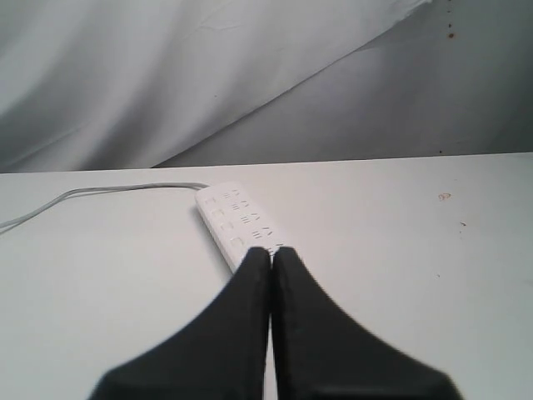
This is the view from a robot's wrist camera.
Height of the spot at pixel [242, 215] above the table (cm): 3
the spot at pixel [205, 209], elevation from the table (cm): 3
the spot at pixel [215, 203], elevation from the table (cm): 3
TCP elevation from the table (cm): 20
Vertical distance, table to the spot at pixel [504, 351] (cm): 0
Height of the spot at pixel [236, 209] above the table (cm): 3
